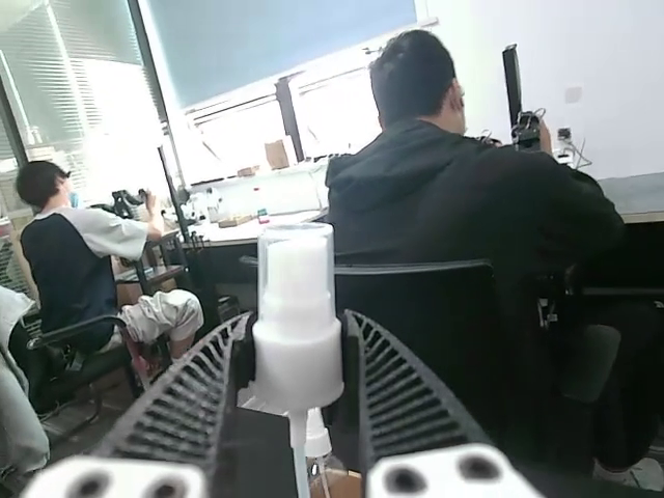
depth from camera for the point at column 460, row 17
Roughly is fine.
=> 1.9 m
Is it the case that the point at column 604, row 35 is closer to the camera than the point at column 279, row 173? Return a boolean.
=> True
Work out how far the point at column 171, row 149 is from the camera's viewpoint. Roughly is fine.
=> 3.2 m
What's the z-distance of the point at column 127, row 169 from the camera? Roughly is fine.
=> 3.1 m
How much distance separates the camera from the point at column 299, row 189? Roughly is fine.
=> 2.6 m
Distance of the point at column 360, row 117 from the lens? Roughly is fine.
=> 2.4 m
